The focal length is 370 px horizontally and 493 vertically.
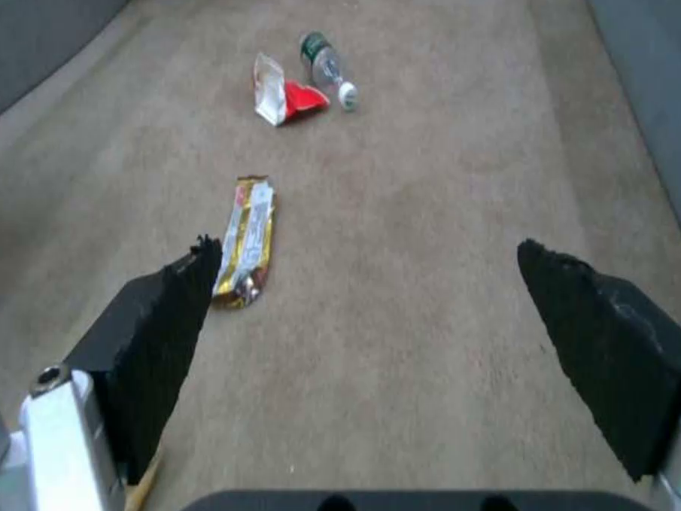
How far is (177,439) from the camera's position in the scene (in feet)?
1.218

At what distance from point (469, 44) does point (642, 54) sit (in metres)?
0.294

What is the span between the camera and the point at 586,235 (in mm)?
459

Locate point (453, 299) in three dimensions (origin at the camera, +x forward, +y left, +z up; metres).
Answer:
(0.430, -0.133, -0.038)

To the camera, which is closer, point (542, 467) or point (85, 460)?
point (85, 460)

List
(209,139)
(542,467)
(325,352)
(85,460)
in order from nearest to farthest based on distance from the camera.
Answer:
(85,460)
(542,467)
(325,352)
(209,139)

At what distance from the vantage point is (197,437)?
1.217 feet

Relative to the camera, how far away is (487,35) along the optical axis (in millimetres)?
761

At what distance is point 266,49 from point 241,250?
1.588ft

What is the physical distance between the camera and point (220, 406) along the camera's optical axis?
0.386 m

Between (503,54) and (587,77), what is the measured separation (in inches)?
5.88

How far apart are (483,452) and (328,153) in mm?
400

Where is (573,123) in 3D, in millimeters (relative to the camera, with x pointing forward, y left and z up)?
(582, -375, 160)

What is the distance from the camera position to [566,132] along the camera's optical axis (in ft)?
1.871

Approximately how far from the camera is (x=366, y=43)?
0.795m

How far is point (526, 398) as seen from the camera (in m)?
0.360

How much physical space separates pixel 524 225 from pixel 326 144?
0.316m

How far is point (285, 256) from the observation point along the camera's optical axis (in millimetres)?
490

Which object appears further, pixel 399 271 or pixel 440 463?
pixel 399 271

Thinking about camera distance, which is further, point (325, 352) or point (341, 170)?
point (341, 170)

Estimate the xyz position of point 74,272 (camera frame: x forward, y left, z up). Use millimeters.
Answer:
(510, 373, -17)

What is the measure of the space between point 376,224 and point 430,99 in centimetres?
25.9

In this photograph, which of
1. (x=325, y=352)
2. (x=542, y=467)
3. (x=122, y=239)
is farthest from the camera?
(x=122, y=239)
